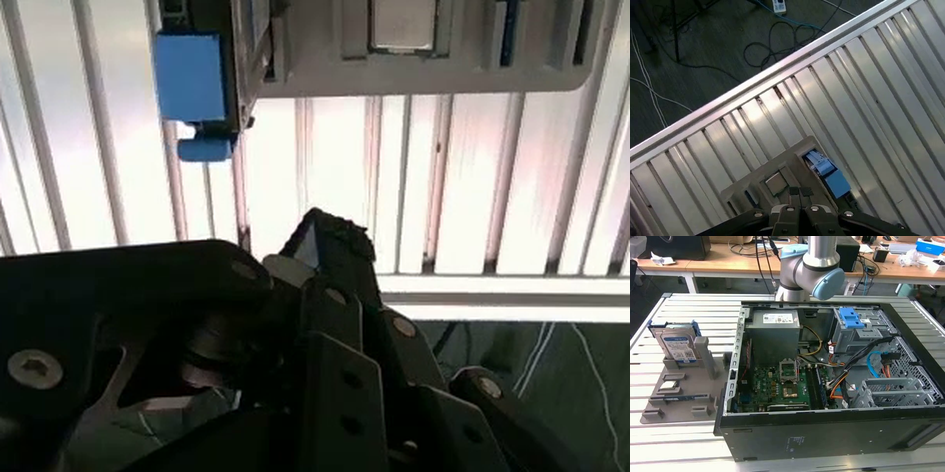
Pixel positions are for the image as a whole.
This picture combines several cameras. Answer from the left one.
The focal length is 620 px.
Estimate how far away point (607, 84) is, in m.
0.340
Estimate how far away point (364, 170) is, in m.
0.374
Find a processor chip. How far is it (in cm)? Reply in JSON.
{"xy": [403, 13], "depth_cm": 30.9}
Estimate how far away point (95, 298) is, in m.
0.088
